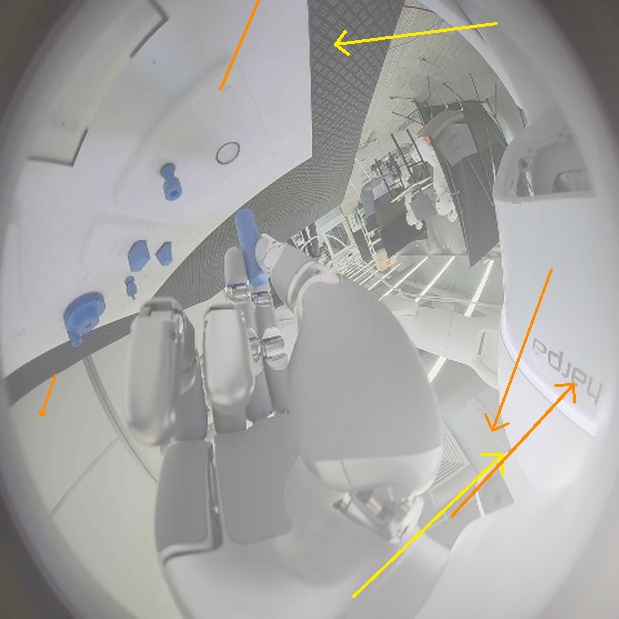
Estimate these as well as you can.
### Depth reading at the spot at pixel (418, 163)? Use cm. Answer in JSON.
{"estimate_cm": 193.0}

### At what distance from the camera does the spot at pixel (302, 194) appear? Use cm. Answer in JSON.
{"estimate_cm": 31.4}

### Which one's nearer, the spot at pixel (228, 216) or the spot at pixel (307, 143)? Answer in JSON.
{"estimate": "spot at pixel (307, 143)"}

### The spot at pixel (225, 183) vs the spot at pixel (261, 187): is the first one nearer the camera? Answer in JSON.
{"estimate": true}

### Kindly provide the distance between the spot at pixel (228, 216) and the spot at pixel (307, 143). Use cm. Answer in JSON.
{"estimate_cm": 13.4}

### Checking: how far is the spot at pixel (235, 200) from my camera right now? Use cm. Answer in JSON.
{"estimate_cm": 19.8}

